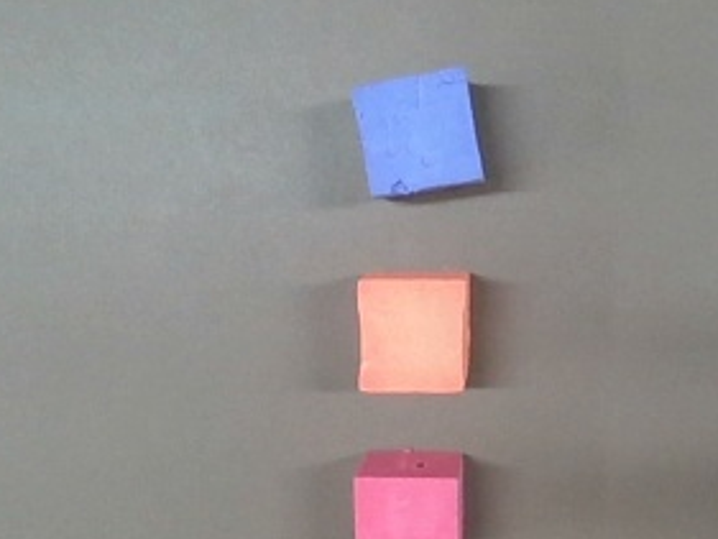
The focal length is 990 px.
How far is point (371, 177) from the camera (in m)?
0.530
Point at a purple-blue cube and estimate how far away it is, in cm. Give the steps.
Pixel: (417, 131)
Edges: (409, 77), (429, 193)
Apparent size = sqrt((429 - 409)**2 + (193 - 77)**2) = 118 px
True size ~ 6.1 cm
Distance from the camera = focal length * true size / apparent size = 990 * 6.1 / 118 = 51.2 cm
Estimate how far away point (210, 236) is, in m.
0.598
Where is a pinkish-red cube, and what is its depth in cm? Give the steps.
Pixel: (407, 514)
Edges: (353, 513), (463, 513)
Apparent size = 463 - 353 = 110 px
True size ~ 6.3 cm
Distance from the camera = focal length * true size / apparent size = 990 * 6.3 / 110 = 56.7 cm
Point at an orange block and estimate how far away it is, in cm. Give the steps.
Pixel: (415, 333)
Edges: (413, 274), (413, 394)
Apparent size = 394 - 274 = 120 px
True size ~ 6.6 cm
Distance from the camera = focal length * true size / apparent size = 990 * 6.6 / 120 = 54.5 cm
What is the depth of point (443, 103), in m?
0.523
